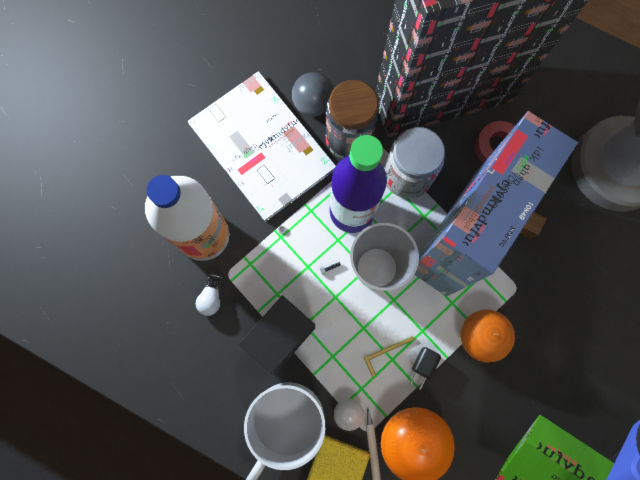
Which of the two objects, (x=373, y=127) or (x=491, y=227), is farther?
(x=373, y=127)

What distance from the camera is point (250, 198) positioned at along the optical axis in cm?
77.4

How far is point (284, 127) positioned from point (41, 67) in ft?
1.150

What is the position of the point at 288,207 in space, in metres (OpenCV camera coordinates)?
(-0.042, -0.043, 0.784)

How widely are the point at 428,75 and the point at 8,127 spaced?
1.848 feet

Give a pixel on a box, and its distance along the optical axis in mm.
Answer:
(494,206), 571 mm

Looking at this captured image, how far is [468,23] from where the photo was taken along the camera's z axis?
0.557 meters

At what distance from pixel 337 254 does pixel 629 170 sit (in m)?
0.371

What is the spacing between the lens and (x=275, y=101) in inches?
31.52

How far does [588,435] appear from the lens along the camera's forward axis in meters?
0.729

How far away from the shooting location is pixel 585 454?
592 millimetres

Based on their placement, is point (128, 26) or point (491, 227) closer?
point (491, 227)

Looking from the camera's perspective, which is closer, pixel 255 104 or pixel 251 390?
pixel 251 390

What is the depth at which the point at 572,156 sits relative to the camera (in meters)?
0.795

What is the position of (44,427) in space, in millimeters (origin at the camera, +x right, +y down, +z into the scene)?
(-508, 346, 1095)

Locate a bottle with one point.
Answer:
(358,186)

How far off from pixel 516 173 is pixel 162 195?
13.49 inches

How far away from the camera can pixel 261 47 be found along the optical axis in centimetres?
83.0

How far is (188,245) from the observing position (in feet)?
2.193
